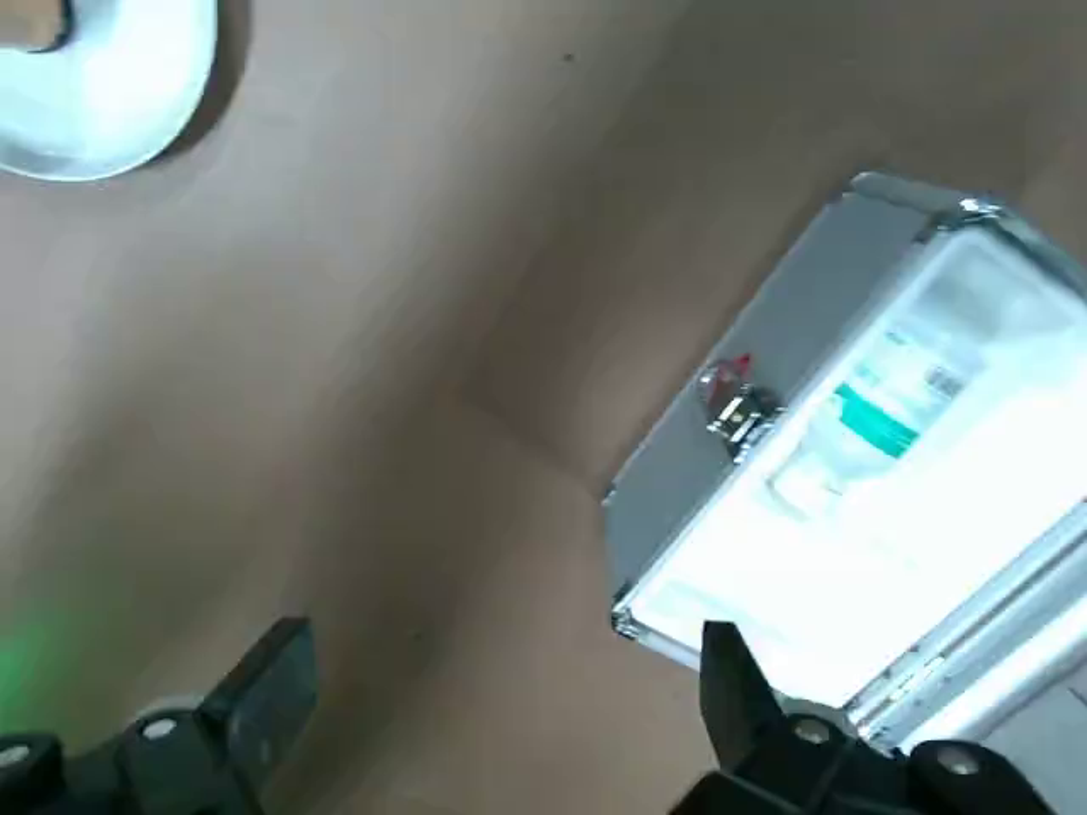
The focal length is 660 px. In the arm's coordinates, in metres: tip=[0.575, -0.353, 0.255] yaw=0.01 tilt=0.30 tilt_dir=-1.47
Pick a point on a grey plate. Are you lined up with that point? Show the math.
Grey plate: pixel (92, 109)
Where the gripper would land: (527, 325)
Error right in the image ≈ -0.221 m
Error up in the image ≈ 0.119 m
Image right, in the arm's axes = (cos(yaw), sin(yaw)) = (cos(0.01), sin(0.01)) = (1.000, 0.010)
Image up, in the arm's axes = (-sin(yaw), cos(yaw)) = (-0.010, 1.000)
Move = error right × image right + error up × image up = -0.221 × (1.000, 0.010) + 0.119 × (-0.010, 1.000) = (-0.222, 0.117) m
Target = tip + move = (0.575, -0.353) + (-0.222, 0.117) = (0.353, -0.236) m
Distance to move = √((-0.222)² + 0.117²) = 0.251 m
Lined up (within 0.02 m)? 0.251 ≥ 0.02, so no
